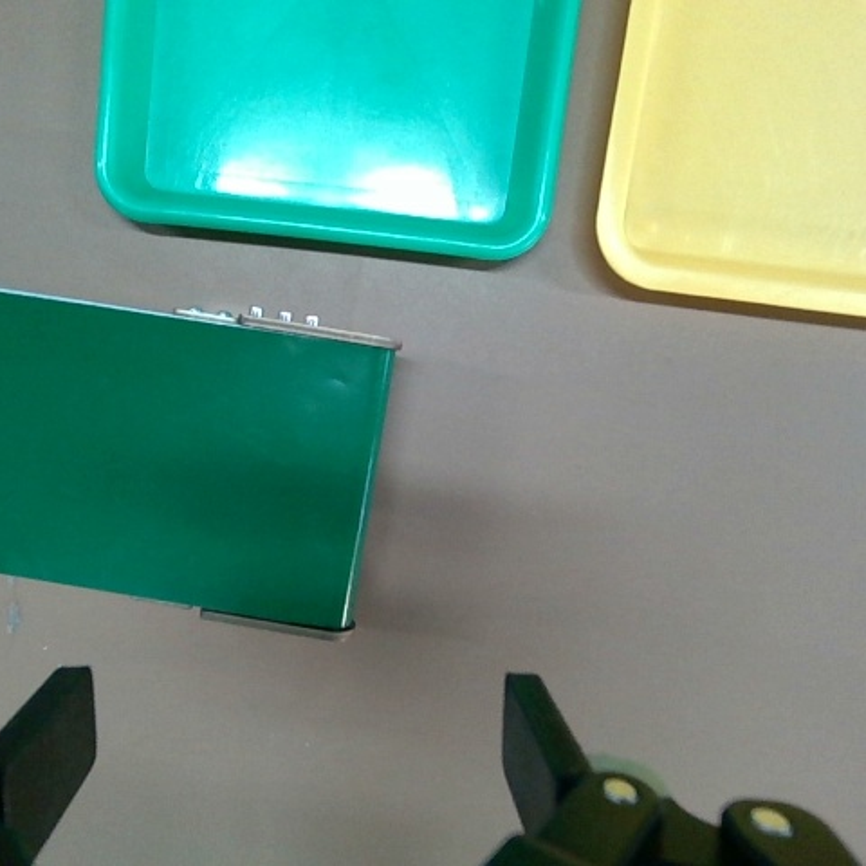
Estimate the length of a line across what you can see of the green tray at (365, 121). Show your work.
True size ≈ 25.1 cm
Edges: (100, 129), (561, 129)
Size in pixels = 561 - 100 = 461 px
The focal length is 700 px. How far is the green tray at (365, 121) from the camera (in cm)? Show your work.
Distance = focal length × true size / size in pixels = 700 × 25.1 / 461 = 38.1 cm
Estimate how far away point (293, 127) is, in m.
0.399
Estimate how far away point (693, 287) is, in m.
0.381
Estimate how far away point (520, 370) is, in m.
0.413
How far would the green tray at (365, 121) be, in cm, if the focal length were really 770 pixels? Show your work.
Distance = focal length × true size / size in pixels = 770 × 25.1 / 461 = 41.9 cm
